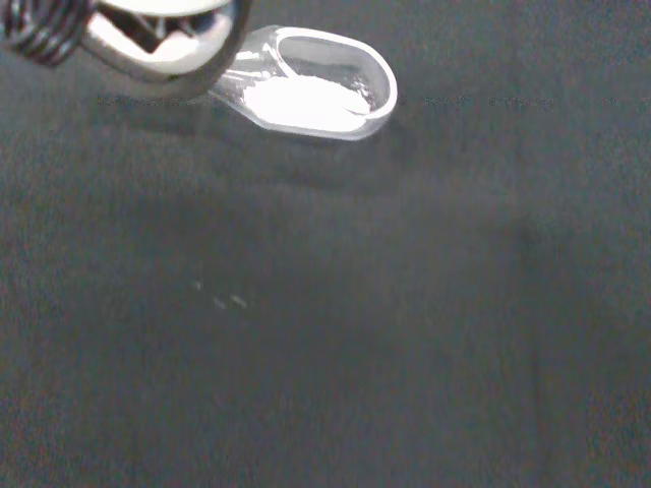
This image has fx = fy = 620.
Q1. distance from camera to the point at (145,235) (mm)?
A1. 209 mm

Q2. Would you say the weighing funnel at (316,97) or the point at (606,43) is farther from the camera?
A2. The point at (606,43)

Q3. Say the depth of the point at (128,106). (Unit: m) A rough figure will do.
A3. 0.23 m

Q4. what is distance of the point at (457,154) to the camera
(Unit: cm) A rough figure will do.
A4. 23 cm

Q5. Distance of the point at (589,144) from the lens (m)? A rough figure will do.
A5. 0.24 m

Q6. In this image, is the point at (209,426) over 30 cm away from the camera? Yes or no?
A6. No

